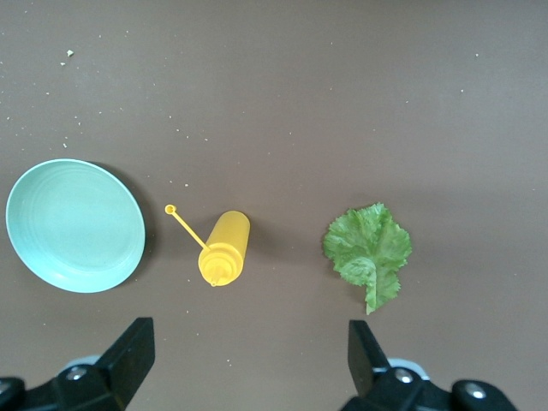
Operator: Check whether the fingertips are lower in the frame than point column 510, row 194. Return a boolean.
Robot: True.
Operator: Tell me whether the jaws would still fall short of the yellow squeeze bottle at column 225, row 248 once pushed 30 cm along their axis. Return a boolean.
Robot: false
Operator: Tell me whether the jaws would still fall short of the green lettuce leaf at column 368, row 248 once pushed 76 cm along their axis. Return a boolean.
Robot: false
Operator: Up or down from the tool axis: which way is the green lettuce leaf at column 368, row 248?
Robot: To aim directly at the green lettuce leaf at column 368, row 248, the end effector must shift, in its own frame, down.
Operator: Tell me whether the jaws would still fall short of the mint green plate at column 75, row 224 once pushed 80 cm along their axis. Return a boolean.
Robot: false
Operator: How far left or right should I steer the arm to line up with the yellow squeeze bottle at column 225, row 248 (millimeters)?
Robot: It's 41 mm to the left.
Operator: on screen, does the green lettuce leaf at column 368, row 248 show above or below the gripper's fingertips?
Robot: The green lettuce leaf at column 368, row 248 appears above the gripper's fingertips in the picture.
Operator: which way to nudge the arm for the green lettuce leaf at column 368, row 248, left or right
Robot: For the green lettuce leaf at column 368, row 248, it's right.
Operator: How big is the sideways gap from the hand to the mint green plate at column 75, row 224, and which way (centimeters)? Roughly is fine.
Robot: Roughly 28 cm to the left for the mint green plate at column 75, row 224.
